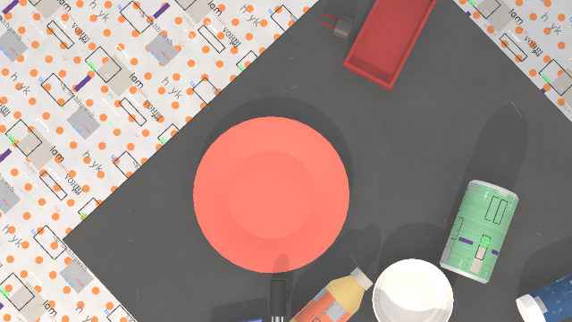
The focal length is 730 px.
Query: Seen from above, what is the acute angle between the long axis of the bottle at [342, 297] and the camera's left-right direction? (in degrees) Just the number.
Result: 44
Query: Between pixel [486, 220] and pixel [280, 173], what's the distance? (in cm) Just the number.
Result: 28
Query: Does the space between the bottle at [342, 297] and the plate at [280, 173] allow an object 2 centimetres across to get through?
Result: yep
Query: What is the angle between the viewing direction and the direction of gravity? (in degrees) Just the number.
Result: 3
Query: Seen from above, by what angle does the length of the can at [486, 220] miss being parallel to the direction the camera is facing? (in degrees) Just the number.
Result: 19
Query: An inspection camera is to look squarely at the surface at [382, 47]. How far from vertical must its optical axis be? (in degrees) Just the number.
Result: 0
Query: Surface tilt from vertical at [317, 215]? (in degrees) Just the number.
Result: 69
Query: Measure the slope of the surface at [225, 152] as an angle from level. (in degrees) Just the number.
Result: 15
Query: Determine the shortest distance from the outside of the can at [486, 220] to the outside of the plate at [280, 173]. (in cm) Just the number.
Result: 13
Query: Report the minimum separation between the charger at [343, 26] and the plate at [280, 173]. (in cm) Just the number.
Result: 13
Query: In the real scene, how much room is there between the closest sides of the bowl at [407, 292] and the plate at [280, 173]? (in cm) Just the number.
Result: 7
